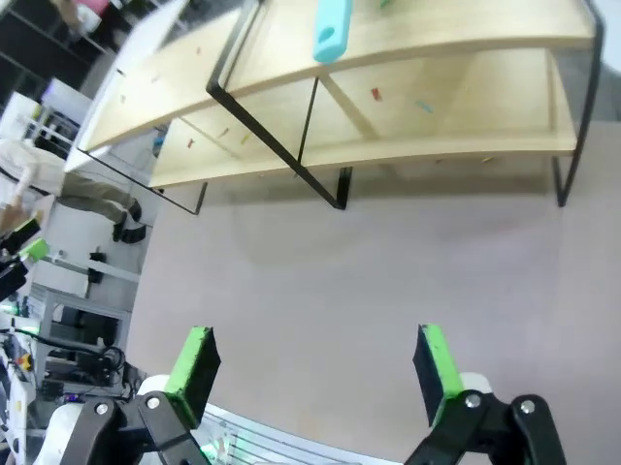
What is the distance between the camera and point (582, 324)? [centimeters] Digits only. 39.3
Depth comparison between point (268, 151) and point (518, 258): which is farther? point (268, 151)
Please compute the straight-line distance between point (518, 258) and point (96, 129). [centimeters] Digits only. 80.8
What's the camera's distance to point (473, 77)? [centimeters] Digits only. 42.8
Is point (96, 129) less than 100 cm out from the lens? Return a boolean. true
From the camera, how far is point (495, 175)? [centimeters] Digits only. 52.9
what's the real distance point (473, 77) to point (398, 259)
[centimeters] Digits only. 31.4
How far is point (398, 259) from where the picture was taken? [centimeters] Digits only. 57.5
